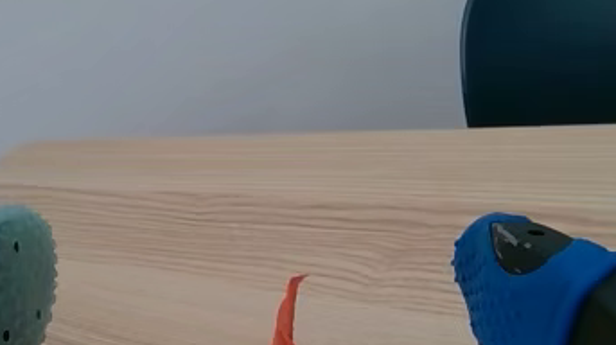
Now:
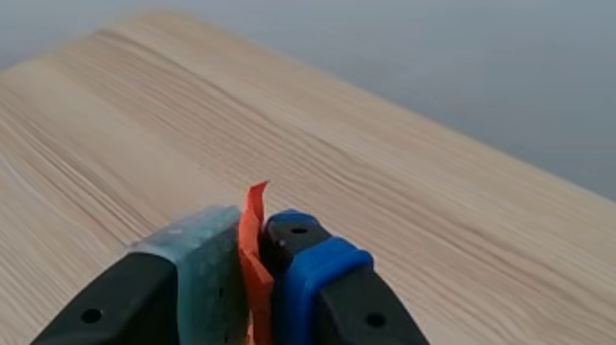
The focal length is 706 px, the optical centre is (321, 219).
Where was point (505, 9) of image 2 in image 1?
[336, 25]
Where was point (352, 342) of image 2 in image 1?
on the gripper
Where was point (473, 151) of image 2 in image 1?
[304, 143]
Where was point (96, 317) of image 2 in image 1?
on the gripper
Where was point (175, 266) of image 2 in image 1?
on the gripper
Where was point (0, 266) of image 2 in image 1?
out of view
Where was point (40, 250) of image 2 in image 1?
out of view
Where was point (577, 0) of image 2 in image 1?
out of view
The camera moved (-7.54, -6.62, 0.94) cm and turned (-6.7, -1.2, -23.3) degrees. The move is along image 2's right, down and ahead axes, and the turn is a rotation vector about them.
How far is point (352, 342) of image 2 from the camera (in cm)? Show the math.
In image 1: it moves with the camera, so can't triangulate
Depth by eye ≈ 8.4 cm
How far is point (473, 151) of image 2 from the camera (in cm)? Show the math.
In image 1: (304, 143)
Lens distortion: small
With the camera's turn undone = (304, 143) rotated by (6.7, 1.2, 23.3) degrees = (367, 63)
Parallax in x = 367 - 473 = -106 px
Pixels from centre = 367 - 321 = 46 px
Depth = (focal length × move right - pixels from centre × move ahead) / parallax = (706 × (-7.54) - 46 × 0.94) / (-106) = (-5323.24 - 43.24) / (-106) = -5366.48 / (-106) = 50.6 cm
